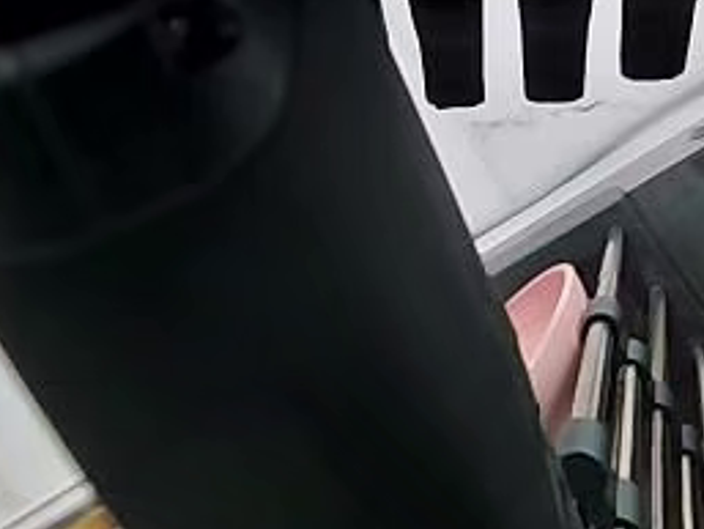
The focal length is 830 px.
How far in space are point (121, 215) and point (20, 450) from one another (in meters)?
0.744

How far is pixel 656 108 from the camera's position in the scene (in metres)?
0.484

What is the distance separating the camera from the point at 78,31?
5.2 centimetres

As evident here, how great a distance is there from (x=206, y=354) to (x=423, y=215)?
0.063 feet

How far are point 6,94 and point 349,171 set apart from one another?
21 mm

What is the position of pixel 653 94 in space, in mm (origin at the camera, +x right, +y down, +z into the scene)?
(183, -102, 482)

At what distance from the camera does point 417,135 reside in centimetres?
6.8

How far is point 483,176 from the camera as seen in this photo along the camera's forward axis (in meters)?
0.542

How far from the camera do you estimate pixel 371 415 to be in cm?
6.4

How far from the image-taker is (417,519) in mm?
69

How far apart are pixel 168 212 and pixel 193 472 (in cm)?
2.0

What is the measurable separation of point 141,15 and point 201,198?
12 millimetres

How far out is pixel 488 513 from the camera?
0.072m

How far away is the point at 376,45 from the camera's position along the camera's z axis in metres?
0.062

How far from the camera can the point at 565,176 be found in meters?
0.520

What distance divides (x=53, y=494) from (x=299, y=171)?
744 millimetres

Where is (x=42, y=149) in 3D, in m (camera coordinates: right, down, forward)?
(-0.018, -0.007, 0.053)

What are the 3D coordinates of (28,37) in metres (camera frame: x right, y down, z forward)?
(-0.019, -0.014, 0.052)
